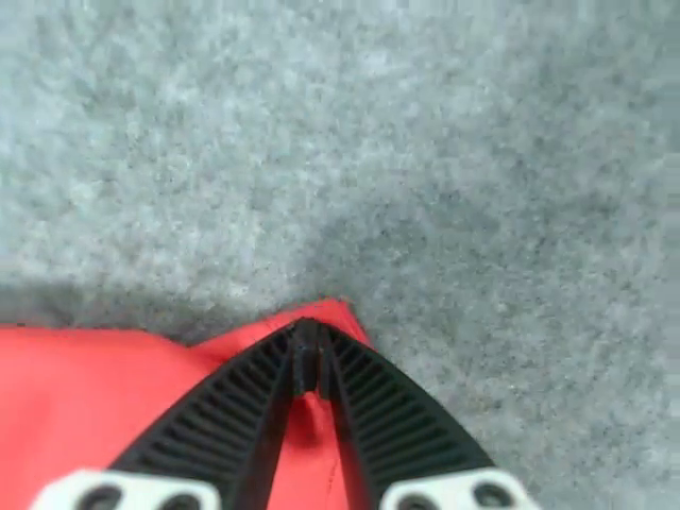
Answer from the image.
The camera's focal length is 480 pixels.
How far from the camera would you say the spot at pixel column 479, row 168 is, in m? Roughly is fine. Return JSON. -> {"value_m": 0.12}
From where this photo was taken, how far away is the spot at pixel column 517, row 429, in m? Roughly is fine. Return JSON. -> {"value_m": 0.14}
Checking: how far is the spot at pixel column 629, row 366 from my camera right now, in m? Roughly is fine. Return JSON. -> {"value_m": 0.13}
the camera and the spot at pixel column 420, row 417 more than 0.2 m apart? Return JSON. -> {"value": false}
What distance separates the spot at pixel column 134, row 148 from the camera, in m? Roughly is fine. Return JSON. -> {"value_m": 0.11}
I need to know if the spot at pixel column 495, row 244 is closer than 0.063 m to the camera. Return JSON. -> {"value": false}
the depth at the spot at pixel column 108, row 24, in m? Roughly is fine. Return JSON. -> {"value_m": 0.11}
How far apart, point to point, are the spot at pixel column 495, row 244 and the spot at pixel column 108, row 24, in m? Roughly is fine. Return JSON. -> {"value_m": 0.10}
